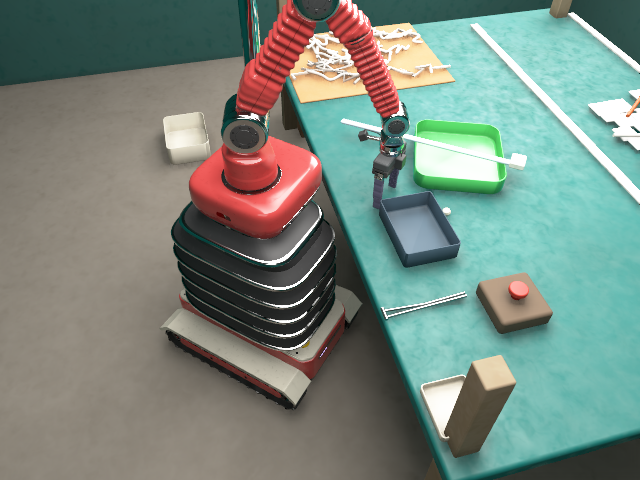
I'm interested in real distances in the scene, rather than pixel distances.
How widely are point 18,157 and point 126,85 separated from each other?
2.723 ft

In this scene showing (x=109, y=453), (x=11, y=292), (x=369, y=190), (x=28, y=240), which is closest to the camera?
(x=369, y=190)

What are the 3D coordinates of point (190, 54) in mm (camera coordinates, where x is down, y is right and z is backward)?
(-1220, -851, -3624)

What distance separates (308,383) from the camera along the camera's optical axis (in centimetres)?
195.5

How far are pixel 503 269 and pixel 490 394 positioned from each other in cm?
61.7

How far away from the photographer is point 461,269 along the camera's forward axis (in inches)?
59.13

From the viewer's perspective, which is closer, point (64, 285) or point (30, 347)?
point (30, 347)

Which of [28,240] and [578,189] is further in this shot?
[28,240]

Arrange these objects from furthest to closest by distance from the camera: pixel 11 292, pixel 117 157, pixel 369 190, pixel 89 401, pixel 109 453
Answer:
pixel 117 157
pixel 11 292
pixel 89 401
pixel 109 453
pixel 369 190

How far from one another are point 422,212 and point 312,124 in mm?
557

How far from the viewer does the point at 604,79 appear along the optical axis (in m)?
2.168

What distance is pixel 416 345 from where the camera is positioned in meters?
1.338

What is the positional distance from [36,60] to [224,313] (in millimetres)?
2483

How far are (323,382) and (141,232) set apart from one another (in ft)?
3.795

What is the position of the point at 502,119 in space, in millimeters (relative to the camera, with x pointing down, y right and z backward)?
(-433, 656, -1980)

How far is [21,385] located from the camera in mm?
2066

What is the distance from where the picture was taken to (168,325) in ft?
6.788

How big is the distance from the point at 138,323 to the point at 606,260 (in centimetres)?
172.6

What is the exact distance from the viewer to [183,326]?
6.777 ft

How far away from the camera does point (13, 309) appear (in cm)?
230.0

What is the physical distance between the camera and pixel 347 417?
1.989 m

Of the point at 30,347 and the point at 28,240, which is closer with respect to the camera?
the point at 30,347

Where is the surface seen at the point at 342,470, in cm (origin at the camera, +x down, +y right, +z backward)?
(77.8, 7.6, -186.1)
